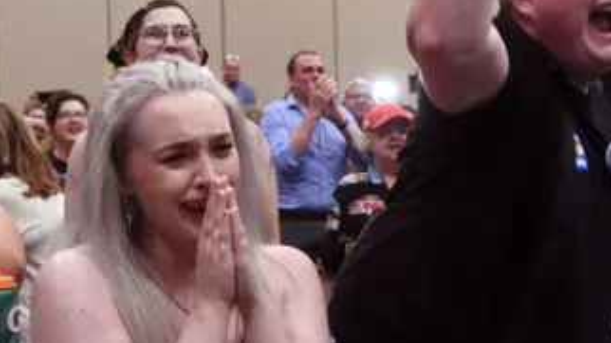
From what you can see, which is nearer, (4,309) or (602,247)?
(602,247)

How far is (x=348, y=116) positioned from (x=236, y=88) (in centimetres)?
274

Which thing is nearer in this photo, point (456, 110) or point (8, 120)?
point (456, 110)

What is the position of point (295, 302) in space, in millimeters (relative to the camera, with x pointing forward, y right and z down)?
(1771, -16, 204)

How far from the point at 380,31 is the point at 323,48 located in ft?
1.65

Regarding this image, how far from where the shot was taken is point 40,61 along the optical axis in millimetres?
9476

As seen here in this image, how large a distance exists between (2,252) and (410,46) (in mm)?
1841

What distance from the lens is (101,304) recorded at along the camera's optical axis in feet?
5.41

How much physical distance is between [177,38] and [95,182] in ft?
4.91

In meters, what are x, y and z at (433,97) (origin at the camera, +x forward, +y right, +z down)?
(1.53, 0.17, -0.10)

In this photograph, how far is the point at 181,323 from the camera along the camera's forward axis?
1714 mm

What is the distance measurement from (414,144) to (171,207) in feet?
1.22

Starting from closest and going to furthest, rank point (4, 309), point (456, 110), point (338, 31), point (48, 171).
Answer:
point (456, 110)
point (4, 309)
point (48, 171)
point (338, 31)

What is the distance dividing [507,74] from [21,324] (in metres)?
1.70

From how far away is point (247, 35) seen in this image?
9553mm

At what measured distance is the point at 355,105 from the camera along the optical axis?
25.0 feet

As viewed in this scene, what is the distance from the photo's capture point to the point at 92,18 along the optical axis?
374 inches

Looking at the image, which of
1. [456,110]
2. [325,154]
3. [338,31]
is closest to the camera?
[456,110]

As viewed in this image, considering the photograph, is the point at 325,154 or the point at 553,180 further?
the point at 325,154

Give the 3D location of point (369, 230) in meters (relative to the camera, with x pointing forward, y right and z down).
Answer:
(1.82, 0.10, 0.09)

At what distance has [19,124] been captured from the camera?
3.77m

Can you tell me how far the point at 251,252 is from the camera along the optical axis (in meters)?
1.71

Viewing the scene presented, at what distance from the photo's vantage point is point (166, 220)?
171 centimetres
